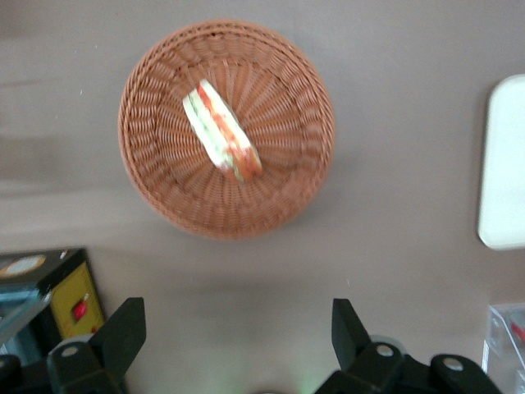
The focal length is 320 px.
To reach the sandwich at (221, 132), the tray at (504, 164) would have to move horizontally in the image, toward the left.
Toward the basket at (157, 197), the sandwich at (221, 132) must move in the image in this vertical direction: down.
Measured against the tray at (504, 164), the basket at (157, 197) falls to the left in the image.
